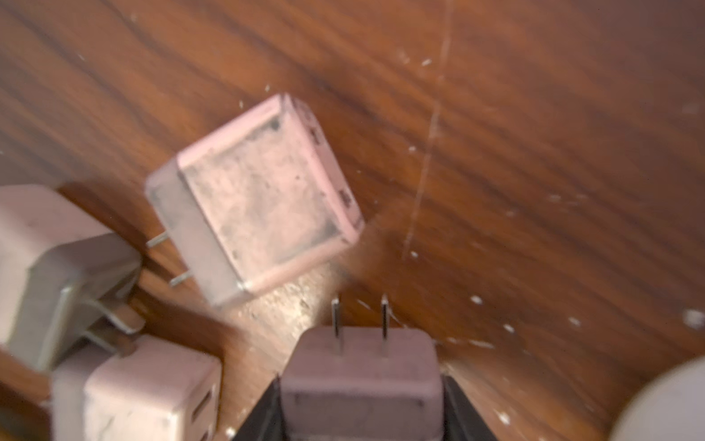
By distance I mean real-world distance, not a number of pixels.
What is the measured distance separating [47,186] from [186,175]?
0.079m

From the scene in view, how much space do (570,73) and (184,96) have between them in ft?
0.375

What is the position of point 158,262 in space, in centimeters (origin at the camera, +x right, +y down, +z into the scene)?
(-7.2, 1.5, 10.9)

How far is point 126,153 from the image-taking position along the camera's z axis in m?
0.103

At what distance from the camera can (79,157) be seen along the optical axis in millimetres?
105

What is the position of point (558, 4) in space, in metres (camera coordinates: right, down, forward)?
(0.054, -0.053, 0.081)

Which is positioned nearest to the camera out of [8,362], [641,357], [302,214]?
[302,214]

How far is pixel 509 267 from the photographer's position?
94 mm

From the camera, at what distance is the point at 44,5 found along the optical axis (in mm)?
97

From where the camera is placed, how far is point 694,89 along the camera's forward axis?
81mm

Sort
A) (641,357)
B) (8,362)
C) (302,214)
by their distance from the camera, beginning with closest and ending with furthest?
(302,214)
(641,357)
(8,362)

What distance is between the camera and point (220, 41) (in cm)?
9.3

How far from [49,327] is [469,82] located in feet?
0.468

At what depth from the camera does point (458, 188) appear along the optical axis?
92 mm

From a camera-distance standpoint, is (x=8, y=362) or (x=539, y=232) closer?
(x=539, y=232)

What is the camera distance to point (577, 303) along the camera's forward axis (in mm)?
94

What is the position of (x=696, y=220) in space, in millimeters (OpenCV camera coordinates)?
(95, 0, 86)

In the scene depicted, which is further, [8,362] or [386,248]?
[8,362]

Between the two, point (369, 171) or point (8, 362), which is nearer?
point (369, 171)

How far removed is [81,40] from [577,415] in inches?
7.90

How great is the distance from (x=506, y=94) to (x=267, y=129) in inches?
2.61

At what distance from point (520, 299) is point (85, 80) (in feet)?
0.520

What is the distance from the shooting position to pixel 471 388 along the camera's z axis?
0.103 m
